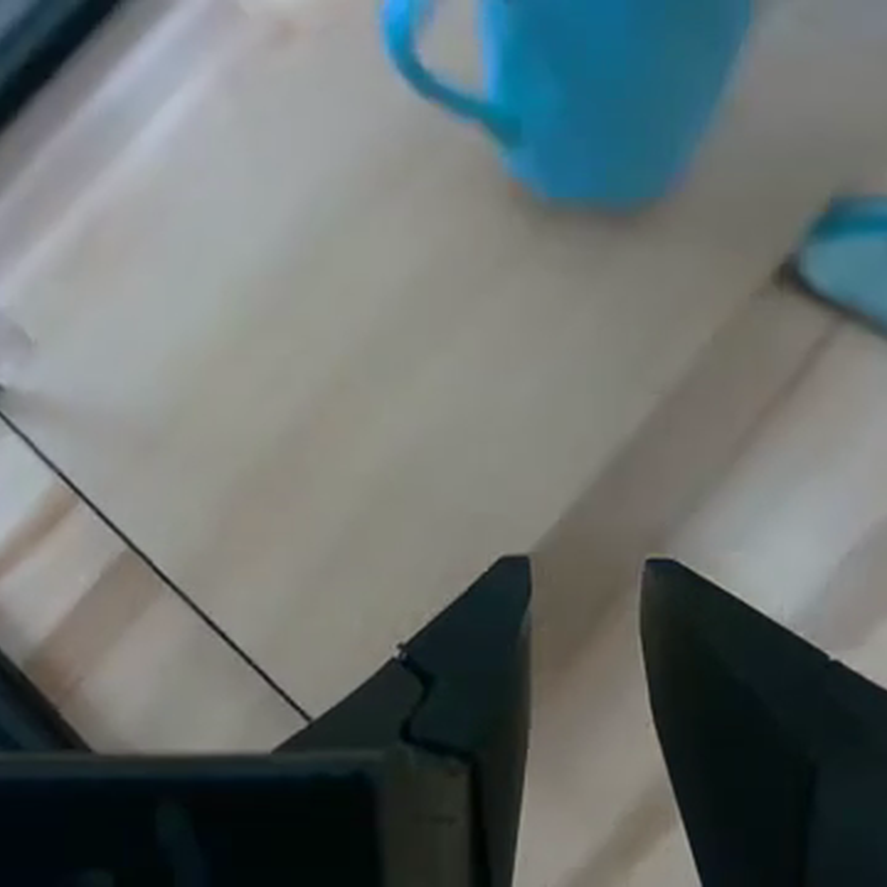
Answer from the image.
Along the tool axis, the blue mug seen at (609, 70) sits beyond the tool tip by 14cm.
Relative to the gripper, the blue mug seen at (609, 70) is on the right.
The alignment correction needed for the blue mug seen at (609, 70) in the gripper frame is 1cm to the right and 8cm up.
